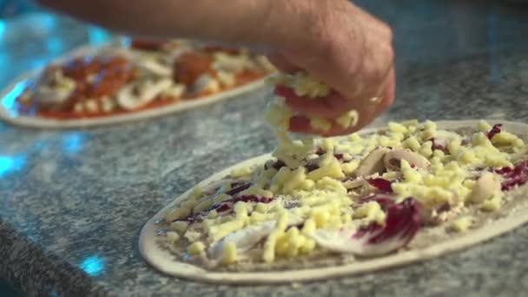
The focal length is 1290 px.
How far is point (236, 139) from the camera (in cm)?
117.3
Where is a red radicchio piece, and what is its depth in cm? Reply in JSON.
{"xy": [376, 233], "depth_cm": 84.3}
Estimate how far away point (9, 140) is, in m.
1.314
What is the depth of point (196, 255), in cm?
88.9
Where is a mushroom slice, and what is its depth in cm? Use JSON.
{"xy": [141, 93], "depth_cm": 136.6}
